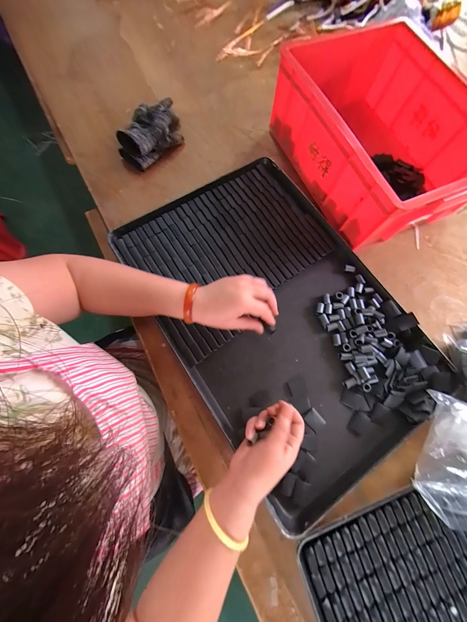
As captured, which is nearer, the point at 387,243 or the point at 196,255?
the point at 196,255

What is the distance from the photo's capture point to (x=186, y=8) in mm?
626

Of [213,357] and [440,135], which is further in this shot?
[440,135]

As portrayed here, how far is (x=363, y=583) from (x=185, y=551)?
26.1 cm

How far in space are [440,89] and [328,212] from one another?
328mm

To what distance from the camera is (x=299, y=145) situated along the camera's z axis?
0.503 metres

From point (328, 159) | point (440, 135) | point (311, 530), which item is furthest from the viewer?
point (440, 135)

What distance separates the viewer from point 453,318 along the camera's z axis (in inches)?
17.99

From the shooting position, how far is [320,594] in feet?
1.047

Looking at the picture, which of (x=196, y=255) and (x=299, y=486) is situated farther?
(x=196, y=255)

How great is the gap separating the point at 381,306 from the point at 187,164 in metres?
0.517

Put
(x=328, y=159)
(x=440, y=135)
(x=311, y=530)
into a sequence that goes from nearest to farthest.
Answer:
(x=311, y=530)
(x=328, y=159)
(x=440, y=135)

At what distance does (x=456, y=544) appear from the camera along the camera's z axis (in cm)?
34.2

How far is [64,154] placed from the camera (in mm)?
533

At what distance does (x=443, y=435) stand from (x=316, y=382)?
19.5cm

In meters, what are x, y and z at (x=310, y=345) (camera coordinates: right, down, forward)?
(0.142, 0.065, 0.425)

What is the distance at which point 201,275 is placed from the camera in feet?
1.424

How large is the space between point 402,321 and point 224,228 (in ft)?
1.249

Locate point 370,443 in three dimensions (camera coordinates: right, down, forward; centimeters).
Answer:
(23.0, 22.2, 38.5)

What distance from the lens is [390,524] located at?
1.133ft

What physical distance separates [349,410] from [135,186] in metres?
0.611

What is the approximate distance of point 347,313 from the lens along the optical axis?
1.425ft

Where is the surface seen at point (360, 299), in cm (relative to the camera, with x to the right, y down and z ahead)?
(24.7, -2.2, 44.5)
